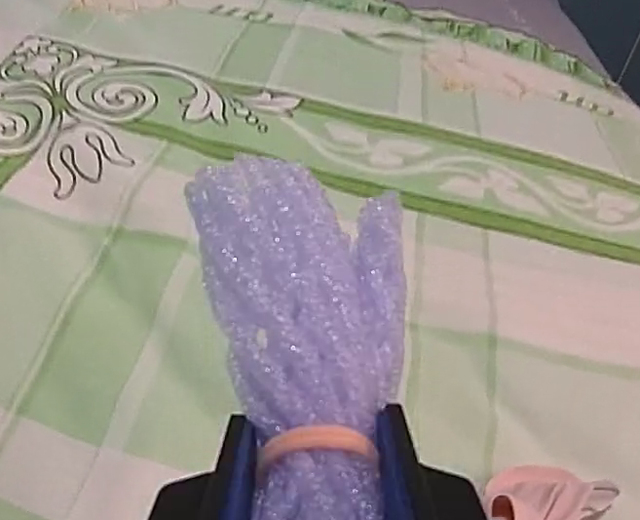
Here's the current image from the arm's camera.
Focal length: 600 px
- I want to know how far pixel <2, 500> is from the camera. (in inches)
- 7.7 in
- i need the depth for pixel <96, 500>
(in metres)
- 0.208 m
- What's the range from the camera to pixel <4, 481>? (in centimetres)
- 20.3 cm
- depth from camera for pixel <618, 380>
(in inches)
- 11.8 in
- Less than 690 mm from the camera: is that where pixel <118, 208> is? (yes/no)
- Yes
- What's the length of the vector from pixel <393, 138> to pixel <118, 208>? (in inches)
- 8.1 in
